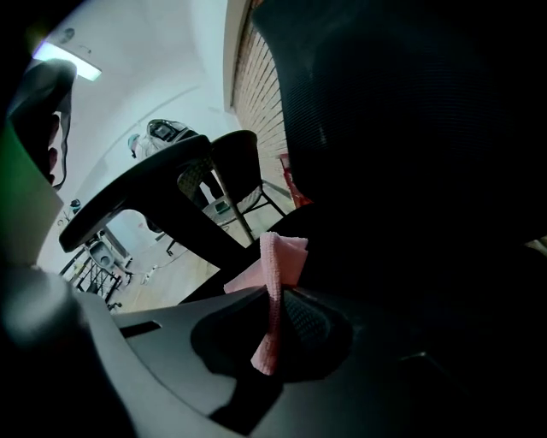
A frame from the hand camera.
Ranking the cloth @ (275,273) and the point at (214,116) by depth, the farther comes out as the point at (214,116).
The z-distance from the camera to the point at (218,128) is 186.2 centimeters.
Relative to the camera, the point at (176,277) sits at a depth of 102.7 centimeters.
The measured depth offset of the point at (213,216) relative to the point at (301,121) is 49.4 centimeters.
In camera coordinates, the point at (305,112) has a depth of 14.9 centimeters.
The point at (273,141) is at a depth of 103.0 centimeters.
